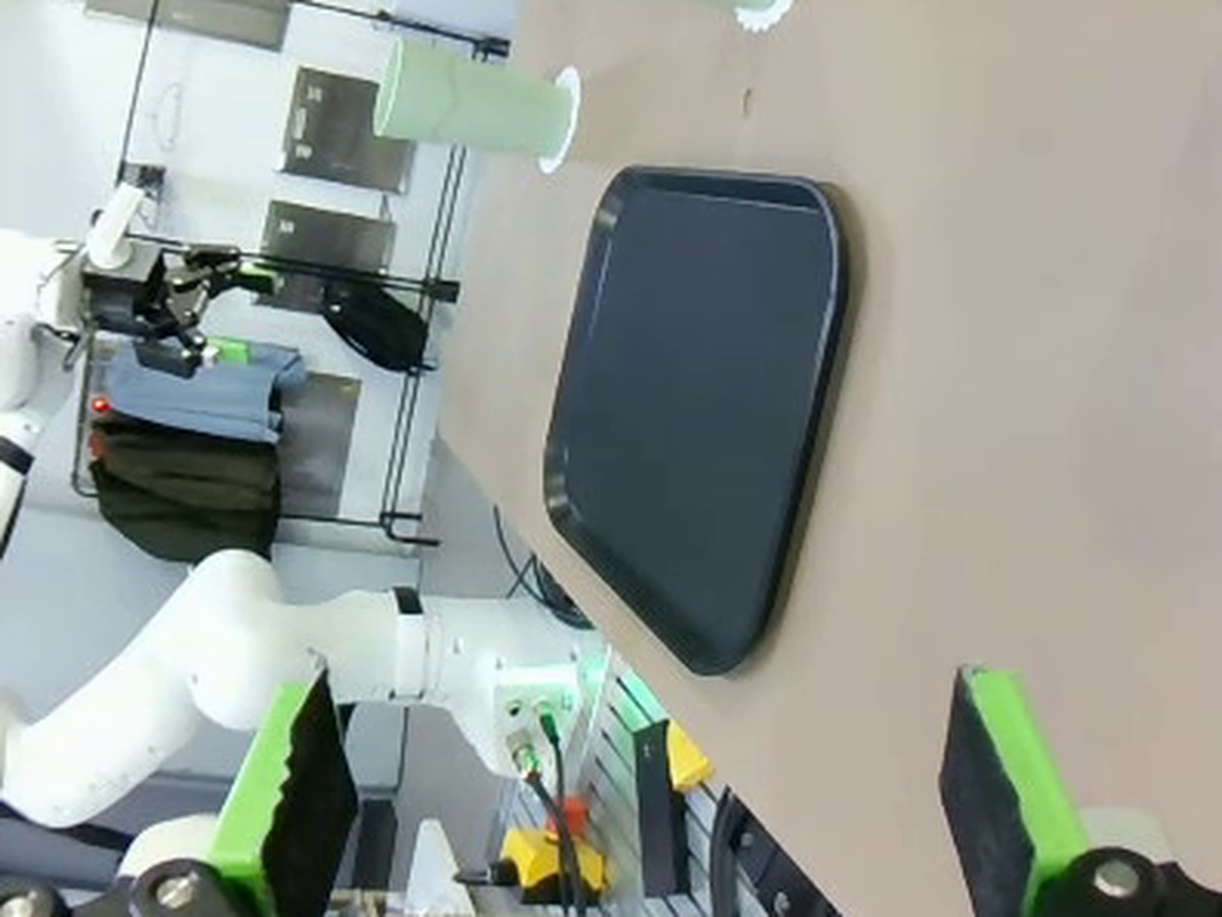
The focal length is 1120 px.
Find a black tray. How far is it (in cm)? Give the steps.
Position in the image: (711, 301)
Edge pixels: (644, 619), (739, 173)
Apparent size = sqrt((739 - 644)**2 + (619 - 173)**2) = 456 px
Actual size ~ 26.6 cm
Distance = focal length * actual size / apparent size = 1120 * 26.6 / 456 = 65.3 cm
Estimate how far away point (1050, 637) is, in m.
0.37
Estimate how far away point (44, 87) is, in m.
3.77
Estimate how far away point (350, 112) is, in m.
4.18
